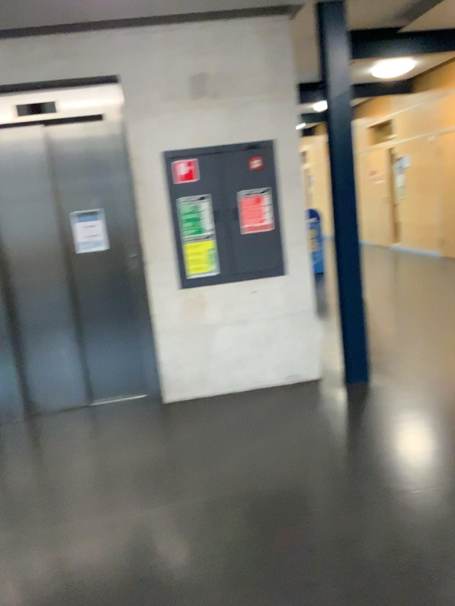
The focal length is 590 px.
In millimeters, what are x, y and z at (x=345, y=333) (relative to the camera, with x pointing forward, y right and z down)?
(4235, 844, 216)

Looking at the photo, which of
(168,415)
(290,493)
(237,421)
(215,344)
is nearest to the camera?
(290,493)

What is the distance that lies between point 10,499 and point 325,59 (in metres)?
3.29

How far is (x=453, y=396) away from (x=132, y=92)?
2.91m

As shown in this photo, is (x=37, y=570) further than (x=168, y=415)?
No

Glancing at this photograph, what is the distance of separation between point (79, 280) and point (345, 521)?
2.71 m

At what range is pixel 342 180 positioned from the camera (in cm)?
413

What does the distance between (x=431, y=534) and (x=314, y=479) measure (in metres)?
0.69

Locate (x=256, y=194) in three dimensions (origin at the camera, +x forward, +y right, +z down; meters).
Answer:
(4.19, 0.21, -0.76)

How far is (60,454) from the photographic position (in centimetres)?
359

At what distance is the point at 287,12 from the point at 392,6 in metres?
0.68

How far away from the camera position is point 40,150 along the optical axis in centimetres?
421

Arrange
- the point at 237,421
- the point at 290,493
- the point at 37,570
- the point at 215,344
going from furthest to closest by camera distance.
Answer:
the point at 215,344 > the point at 237,421 > the point at 290,493 > the point at 37,570

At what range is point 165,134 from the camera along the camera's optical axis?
408 cm

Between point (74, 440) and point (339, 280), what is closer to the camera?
point (74, 440)

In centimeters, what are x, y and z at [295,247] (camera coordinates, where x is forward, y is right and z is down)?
(429, 49, -40)

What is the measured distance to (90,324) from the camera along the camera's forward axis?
4476 mm

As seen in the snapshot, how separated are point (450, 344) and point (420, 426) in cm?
145

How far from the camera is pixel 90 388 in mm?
4562

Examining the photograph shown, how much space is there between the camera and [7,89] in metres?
3.97

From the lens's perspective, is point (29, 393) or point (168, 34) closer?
point (168, 34)

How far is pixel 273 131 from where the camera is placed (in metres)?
4.14

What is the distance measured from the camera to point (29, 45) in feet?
12.6
